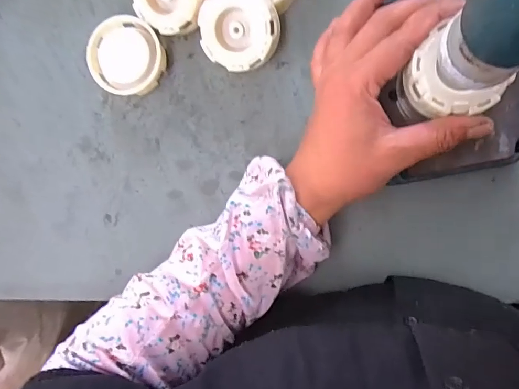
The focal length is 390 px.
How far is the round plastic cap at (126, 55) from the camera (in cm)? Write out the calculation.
Opposite edges: (126, 14), (126, 96)
Real span: about 7.0 cm
Apparent span = 96 - 14 = 82 px
Depth = focal length * real span / apparent span = 390 * 7.0 / 82 = 33.3 cm
